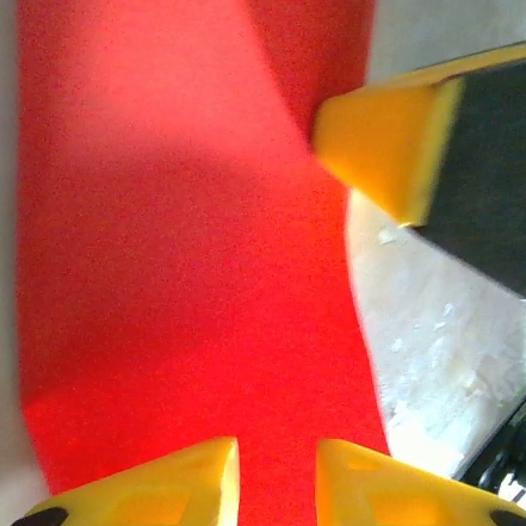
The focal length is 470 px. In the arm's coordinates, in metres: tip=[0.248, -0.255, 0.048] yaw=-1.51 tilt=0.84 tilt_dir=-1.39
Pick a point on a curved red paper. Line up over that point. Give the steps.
Curved red paper: at (187, 316)
Going straight down, the gripper lands at: (171, 393)
Offset right in the image ~ 0.006 m
Offset up in the image ~ 0.019 m
Image right, in the arm's axes = (cos(yaw), sin(yaw)) = (cos(-1.51), sin(-1.51)) = (0.061, -0.998)
Image up, in the arm's axes = (-sin(yaw), cos(yaw)) = (0.998, 0.061)
Move = offset right * image right + offset up * image up = 0.006 * (0.061, -0.998) + 0.019 * (0.998, 0.061) = (0.019, -0.005) m
New position = tip + move = (0.248, -0.255) + (0.019, -0.005) = (0.267, -0.260) m
Length of the move = sqrt(0.019**2 + (-0.005)**2) = 0.01965 m
Lined up before the move (within 0.02 m)? 0.01965 < 0.02, so yes
